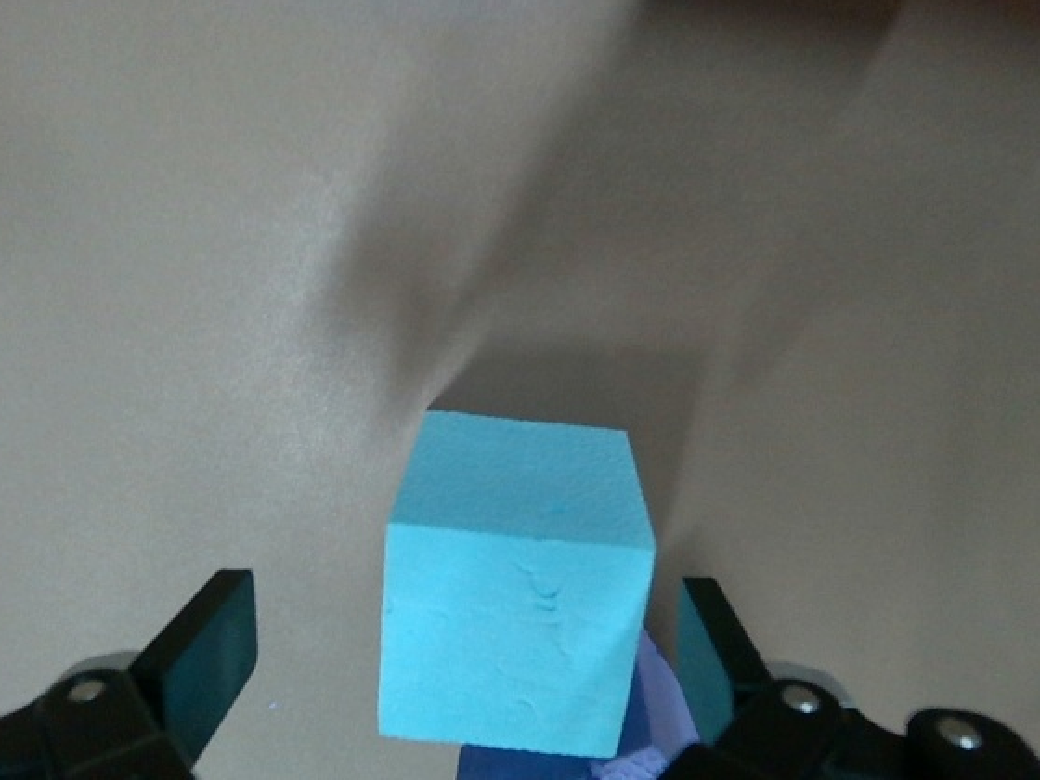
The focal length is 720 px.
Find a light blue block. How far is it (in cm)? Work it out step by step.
Location: (520, 546)
Edge pixels: (385, 571), (647, 597)
Span in pixels = √((647 − 385)² + (597 − 571)²) = 263 px
Physical span ≈ 5.7 cm
Depth = focal length × physical span / span in pixels = 720 × 5.7 / 263 = 15.6 cm
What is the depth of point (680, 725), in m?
0.20
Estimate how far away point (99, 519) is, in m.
0.22
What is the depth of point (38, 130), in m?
0.19
